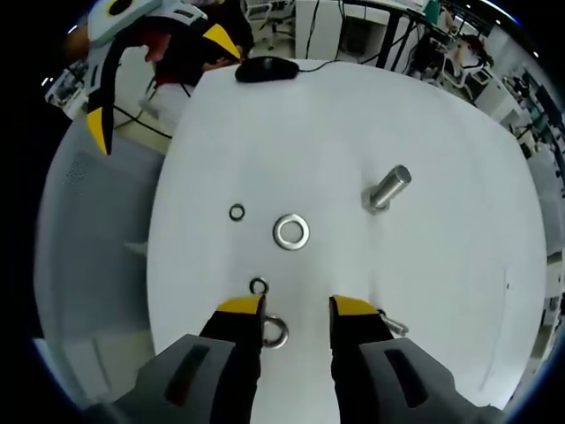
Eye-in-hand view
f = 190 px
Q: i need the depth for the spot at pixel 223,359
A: roughly 0.051 m
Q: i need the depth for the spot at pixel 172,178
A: roughly 0.206 m
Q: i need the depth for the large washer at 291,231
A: roughly 0.182 m
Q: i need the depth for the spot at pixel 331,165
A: roughly 0.203 m
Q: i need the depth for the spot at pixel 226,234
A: roughly 0.184 m
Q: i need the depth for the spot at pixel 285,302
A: roughly 0.163 m
